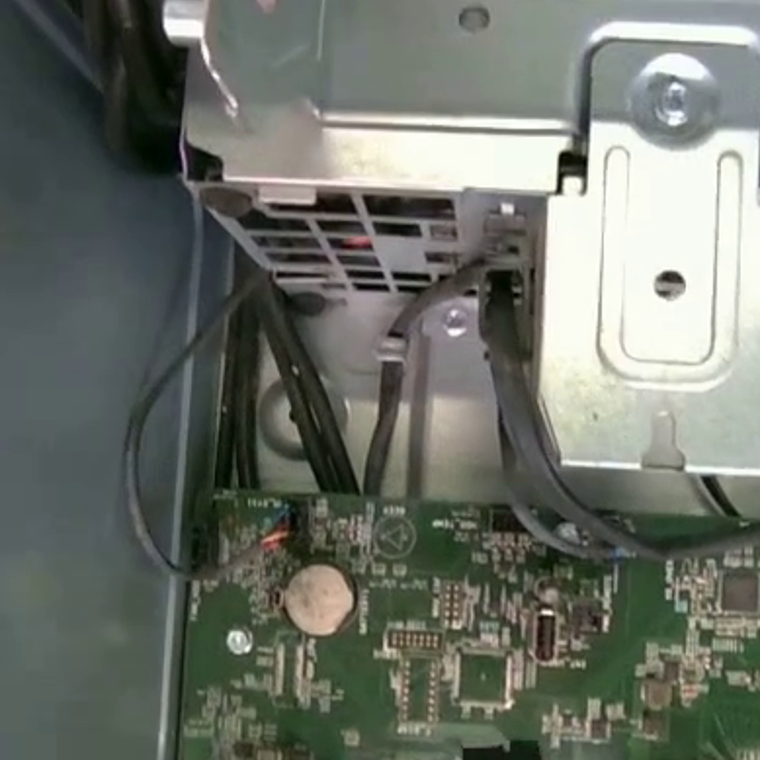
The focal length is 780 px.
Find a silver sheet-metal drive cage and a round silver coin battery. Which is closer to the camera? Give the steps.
Silver sheet-metal drive cage: at (669, 276), depth ≈ 15.2 cm
Round silver coin battery: at (317, 598), depth ≈ 22.3 cm
Compare the depths: 15.2 < 22.3
Closer to the camera: silver sheet-metal drive cage
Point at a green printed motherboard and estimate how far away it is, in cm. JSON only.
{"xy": [481, 647], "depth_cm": 22.7}
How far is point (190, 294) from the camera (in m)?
0.223
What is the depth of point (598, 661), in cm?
22.6
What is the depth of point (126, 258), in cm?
18.4
